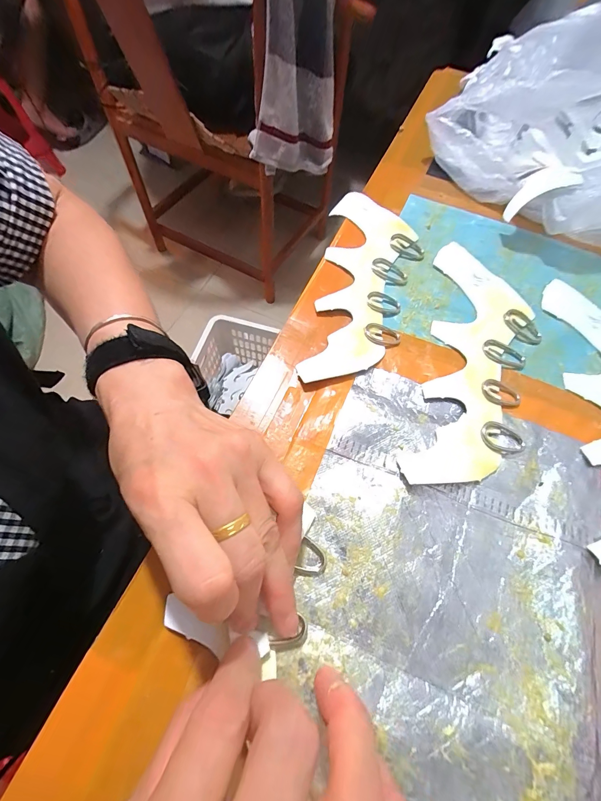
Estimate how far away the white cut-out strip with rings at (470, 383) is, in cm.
25.4
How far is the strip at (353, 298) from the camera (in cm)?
28.8
